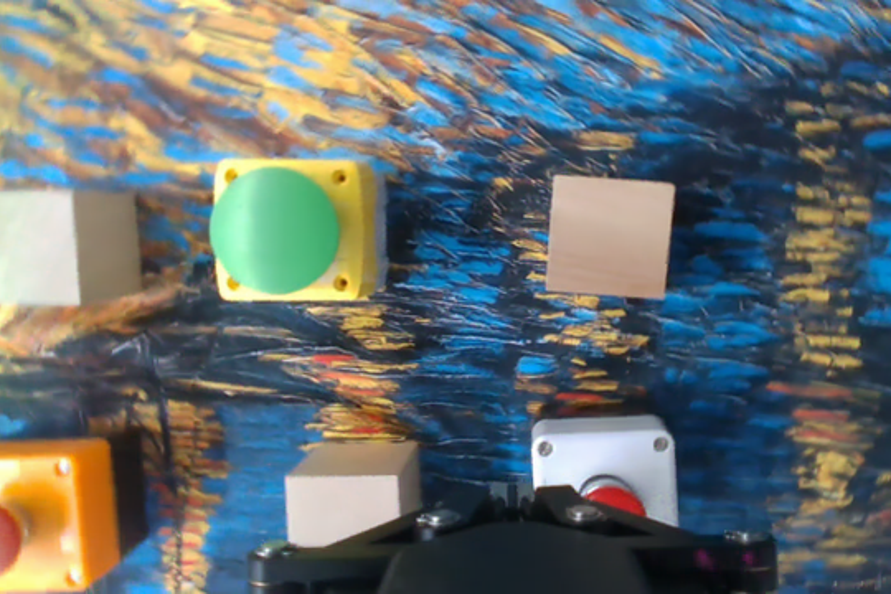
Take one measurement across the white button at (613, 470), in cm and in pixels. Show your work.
Actual span: about 7.1 cm
Edges: (532, 470), (675, 470)
Apparent span = 675 - 532 = 143 px
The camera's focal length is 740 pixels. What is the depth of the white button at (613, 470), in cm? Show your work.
Distance = focal length * actual span / apparent span = 740 * 7.1 / 143 = 36.7 cm
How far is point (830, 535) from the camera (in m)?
0.439
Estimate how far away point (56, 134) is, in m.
0.434
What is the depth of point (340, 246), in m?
0.368
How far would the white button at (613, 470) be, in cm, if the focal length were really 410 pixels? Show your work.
Distance = focal length * actual span / apparent span = 410 * 7.1 / 143 = 20.4 cm
